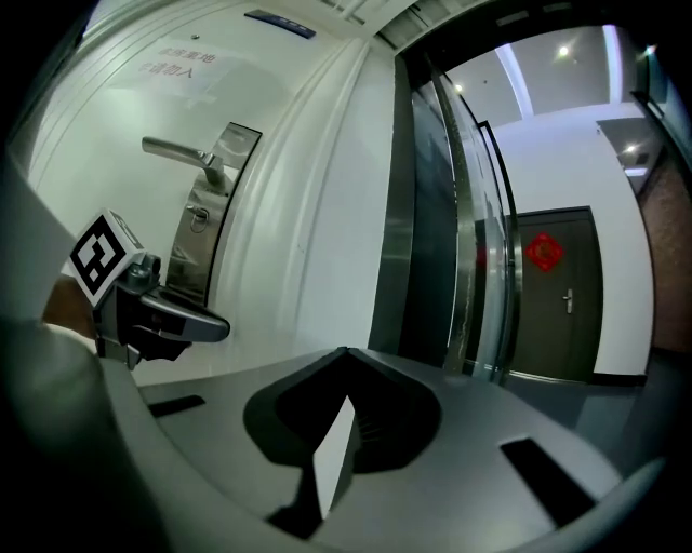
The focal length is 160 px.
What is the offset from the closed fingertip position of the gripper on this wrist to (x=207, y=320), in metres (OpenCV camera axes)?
(-0.148, 0.000, 0.036)

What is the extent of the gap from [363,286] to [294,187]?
21.6 cm

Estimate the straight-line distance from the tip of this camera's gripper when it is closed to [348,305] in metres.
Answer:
0.188

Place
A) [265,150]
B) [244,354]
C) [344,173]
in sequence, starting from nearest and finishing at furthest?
[244,354]
[265,150]
[344,173]

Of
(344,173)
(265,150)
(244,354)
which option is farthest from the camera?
(344,173)

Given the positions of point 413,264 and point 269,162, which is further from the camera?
point 413,264

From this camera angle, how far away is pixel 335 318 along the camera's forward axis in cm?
27.6

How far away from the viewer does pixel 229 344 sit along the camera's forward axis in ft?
0.615

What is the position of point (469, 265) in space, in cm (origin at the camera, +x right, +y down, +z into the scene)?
(21.0, -1.2, 24.5)

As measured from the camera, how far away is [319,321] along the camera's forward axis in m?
0.257

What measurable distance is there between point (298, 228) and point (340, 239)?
0.254 ft

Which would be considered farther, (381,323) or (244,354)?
(381,323)

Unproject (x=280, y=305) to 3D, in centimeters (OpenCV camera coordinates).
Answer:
(-9.5, 4.7, 21.7)

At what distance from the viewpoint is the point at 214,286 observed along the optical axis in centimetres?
19.7

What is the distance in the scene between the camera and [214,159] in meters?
0.157

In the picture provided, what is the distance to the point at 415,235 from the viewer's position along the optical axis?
30.3cm

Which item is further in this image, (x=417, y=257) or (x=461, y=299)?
(x=417, y=257)

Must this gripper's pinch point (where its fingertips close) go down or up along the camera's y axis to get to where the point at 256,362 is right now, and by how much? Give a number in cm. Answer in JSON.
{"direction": "down", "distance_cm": 7.5}

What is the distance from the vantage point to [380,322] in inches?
12.48

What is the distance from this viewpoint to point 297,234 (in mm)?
235

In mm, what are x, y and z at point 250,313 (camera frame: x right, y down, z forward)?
(-134, 58, 201)

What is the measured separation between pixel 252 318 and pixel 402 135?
56.3 centimetres

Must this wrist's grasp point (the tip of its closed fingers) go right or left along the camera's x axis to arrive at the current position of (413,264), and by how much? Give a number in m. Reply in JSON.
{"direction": "right", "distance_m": 0.129}

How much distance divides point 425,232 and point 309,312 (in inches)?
10.66

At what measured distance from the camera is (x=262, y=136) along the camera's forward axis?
23.1 centimetres

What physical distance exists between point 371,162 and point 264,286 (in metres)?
0.351

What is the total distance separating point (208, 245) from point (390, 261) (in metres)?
0.326
